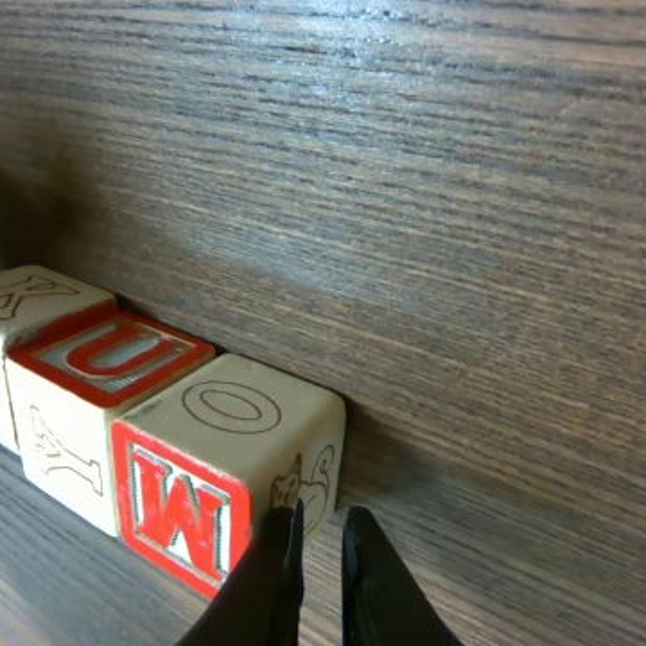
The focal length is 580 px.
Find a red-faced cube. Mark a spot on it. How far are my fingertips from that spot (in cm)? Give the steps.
Where the fingertips would meet: at (319, 535), depth ≈ 9.5 cm
Red-faced cube: at (97, 365), depth ≈ 11.1 cm
Ahead = object depth − fingertip depth = 11.1 − 9.5 = 1.6 cm
Right of the fingertips ≈ -4.3 cm
Down from the fingertips ≈ -2.6 cm
Straight-line distance = √(ahead² + right² + down²) = √(1.6² + (-4.3)² + (-2.6)²) = 5.3 cm
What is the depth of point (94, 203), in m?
0.128
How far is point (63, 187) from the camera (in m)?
0.131
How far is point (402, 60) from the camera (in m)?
0.085
